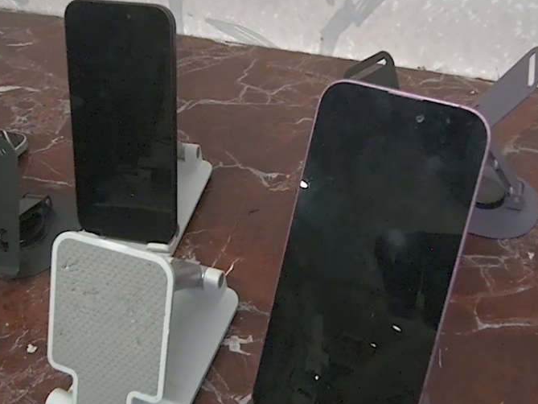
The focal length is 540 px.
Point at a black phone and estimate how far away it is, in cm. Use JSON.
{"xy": [397, 150], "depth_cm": 21.8}
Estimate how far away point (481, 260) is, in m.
0.373
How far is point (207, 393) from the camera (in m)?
0.299
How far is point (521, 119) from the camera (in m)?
0.506
